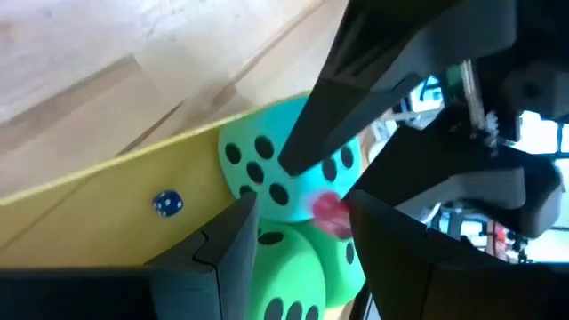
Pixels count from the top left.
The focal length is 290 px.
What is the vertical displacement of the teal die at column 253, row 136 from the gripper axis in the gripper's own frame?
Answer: 0.002 metres up.
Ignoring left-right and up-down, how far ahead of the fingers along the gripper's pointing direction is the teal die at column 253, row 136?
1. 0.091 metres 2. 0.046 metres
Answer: 1
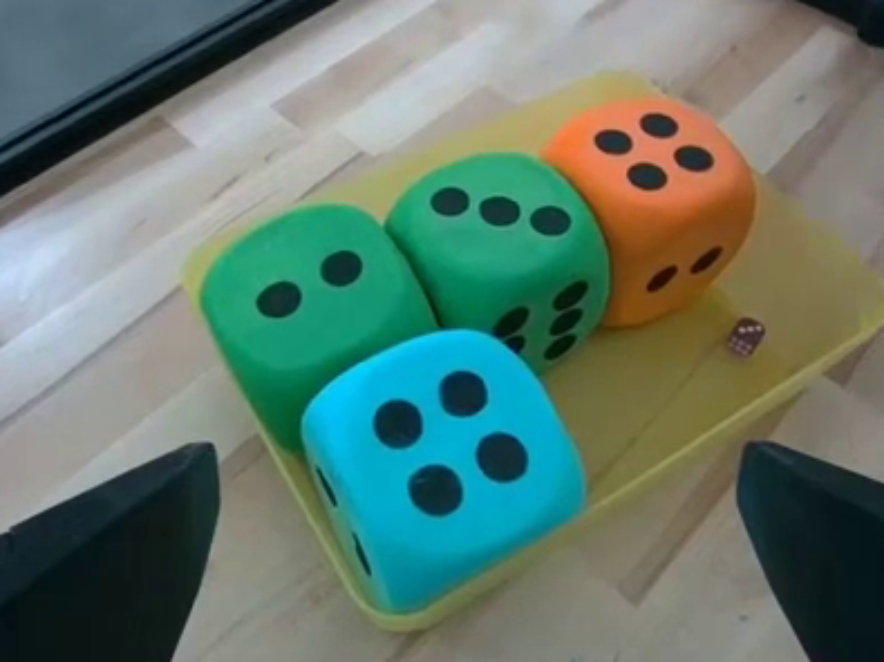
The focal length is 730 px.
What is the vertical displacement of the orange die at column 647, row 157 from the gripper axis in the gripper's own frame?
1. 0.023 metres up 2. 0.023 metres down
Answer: 1
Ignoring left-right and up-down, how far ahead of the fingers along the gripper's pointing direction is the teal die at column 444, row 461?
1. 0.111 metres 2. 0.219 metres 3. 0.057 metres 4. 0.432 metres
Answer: 1
